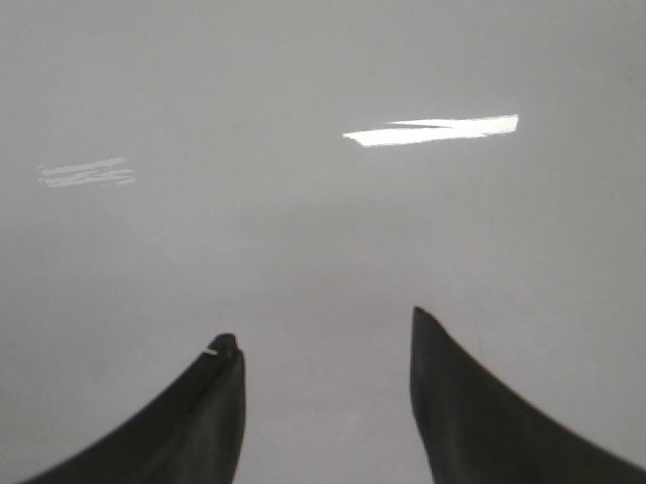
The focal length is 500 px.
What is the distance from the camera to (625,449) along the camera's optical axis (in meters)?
0.380

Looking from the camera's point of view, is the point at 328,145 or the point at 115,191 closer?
the point at 328,145

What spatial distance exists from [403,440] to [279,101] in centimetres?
28.6

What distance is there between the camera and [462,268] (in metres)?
0.375

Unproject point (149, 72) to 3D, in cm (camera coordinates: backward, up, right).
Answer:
(-39.4, 12.5, -13.4)

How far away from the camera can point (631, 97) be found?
13.59 inches

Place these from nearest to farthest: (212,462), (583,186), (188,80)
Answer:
(212,462), (583,186), (188,80)

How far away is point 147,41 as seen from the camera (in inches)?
15.44

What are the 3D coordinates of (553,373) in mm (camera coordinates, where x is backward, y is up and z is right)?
(-377, -108, 176)

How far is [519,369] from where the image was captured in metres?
0.380

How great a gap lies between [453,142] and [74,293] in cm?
33.2

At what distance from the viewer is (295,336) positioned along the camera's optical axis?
0.399 metres

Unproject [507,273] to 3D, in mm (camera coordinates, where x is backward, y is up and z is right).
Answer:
(-371, -32, 139)

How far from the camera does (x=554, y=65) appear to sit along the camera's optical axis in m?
0.350

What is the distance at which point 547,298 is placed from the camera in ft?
1.213

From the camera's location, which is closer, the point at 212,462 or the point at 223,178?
the point at 212,462

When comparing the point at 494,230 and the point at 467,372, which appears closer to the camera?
the point at 467,372

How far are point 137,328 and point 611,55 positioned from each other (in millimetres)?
412

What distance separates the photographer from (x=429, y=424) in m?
0.101

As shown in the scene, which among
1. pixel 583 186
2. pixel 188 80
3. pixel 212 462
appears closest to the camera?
pixel 212 462

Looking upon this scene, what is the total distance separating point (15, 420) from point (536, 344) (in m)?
0.446

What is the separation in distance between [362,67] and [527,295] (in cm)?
20.9

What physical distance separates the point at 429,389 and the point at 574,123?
317mm
